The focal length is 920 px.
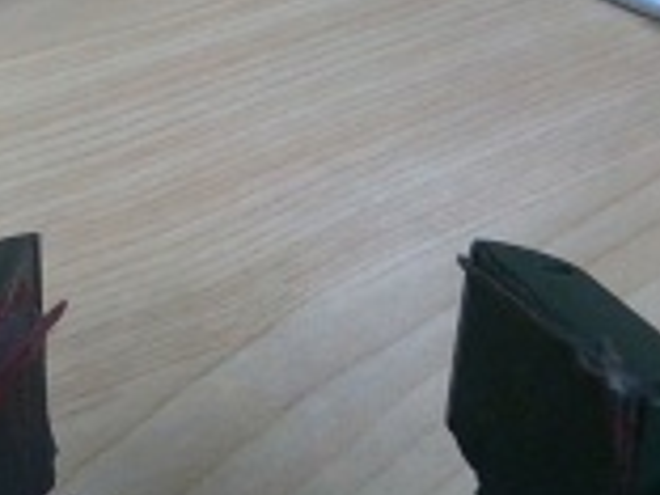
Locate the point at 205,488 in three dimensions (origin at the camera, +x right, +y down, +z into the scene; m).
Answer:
(-0.019, 0.037, 0.137)

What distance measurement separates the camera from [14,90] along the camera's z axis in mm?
180

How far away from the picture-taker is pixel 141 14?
19.9 cm

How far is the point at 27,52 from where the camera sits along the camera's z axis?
186mm

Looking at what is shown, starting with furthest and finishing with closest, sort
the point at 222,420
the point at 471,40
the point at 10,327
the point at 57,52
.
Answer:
the point at 471,40 > the point at 57,52 > the point at 222,420 > the point at 10,327

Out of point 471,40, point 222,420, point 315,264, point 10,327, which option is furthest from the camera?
point 471,40

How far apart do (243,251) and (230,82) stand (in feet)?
0.142

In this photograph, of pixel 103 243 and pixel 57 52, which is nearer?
pixel 103 243

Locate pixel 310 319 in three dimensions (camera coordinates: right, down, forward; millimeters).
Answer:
(-4, 12, 159)

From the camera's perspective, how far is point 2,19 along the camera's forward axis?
192mm

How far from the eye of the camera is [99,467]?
0.446 feet

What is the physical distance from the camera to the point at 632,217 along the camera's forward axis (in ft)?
0.605

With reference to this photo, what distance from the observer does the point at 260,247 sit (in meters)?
0.166

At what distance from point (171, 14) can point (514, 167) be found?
0.260 feet

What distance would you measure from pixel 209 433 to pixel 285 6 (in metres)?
0.105

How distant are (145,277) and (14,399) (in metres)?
0.079

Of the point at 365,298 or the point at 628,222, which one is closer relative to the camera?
the point at 365,298

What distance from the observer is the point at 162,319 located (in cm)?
15.4

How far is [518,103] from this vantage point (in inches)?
7.83

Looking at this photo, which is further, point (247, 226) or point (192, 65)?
point (192, 65)

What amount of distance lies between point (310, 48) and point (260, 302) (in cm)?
6.7

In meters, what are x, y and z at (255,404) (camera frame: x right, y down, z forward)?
(-0.012, 0.025, 0.147)

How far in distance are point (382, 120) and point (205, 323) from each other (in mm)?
61
